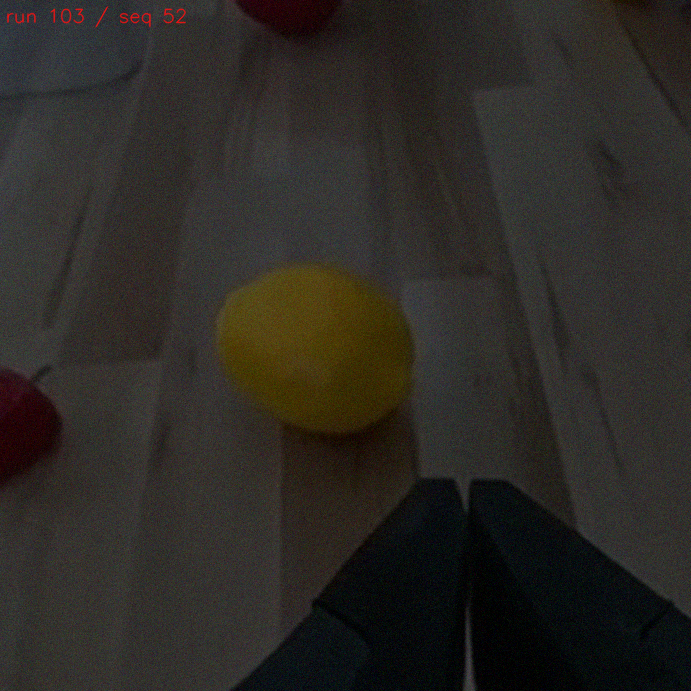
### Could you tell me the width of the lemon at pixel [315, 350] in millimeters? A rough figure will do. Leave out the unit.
63

